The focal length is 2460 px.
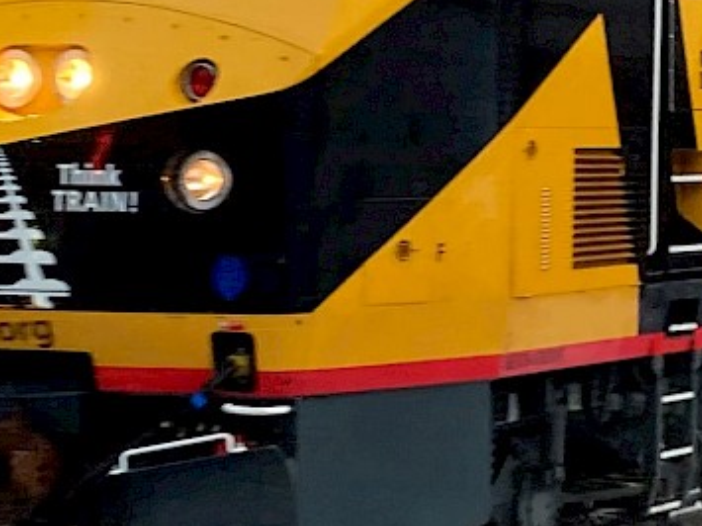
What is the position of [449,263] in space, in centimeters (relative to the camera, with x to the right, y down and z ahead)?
(31, 0, 776)

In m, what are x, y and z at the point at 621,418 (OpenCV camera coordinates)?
(1.00, 0.57, 8.99)

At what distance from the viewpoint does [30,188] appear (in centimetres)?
763

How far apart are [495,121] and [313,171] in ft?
2.50

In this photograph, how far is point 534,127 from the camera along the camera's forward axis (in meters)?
8.04

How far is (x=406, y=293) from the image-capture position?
25.1 ft

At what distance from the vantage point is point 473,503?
804 cm

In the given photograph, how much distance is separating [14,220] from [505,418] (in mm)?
1801

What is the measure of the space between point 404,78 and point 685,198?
1664 millimetres

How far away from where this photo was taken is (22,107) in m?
7.64

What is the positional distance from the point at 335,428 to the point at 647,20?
2043mm

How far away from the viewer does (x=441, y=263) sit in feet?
25.4

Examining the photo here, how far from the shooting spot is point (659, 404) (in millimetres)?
8920

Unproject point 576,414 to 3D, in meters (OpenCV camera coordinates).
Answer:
(0.81, 0.55, 8.84)

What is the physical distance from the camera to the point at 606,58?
8.37 metres

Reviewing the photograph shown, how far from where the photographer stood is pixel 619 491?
354 inches
